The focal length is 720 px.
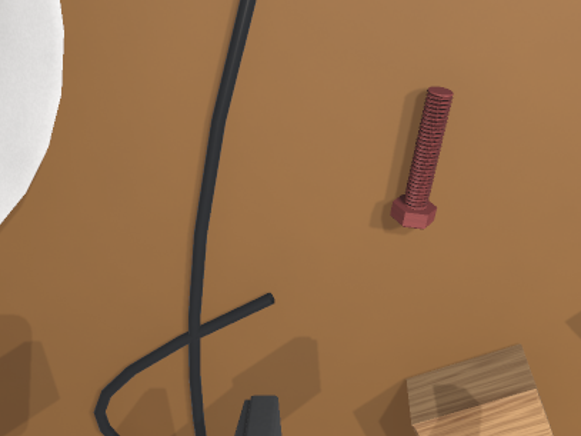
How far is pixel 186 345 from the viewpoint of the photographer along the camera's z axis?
0.269 metres

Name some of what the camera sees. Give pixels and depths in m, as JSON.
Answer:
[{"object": "bolt", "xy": [424, 162], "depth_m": 0.217}, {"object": "block", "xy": [481, 418], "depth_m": 0.243}]

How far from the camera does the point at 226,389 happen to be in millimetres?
278

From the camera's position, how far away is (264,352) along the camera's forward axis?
26.8 centimetres

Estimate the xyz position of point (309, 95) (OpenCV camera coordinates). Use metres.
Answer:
(0.006, -0.037, 0.220)

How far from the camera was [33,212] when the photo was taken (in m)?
0.245

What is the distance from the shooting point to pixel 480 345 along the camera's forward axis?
26.1 centimetres

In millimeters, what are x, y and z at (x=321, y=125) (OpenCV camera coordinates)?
(10, -28, 224)

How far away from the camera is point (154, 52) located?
0.710ft

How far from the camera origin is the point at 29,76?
0.202m

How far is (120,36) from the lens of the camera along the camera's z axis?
0.215m
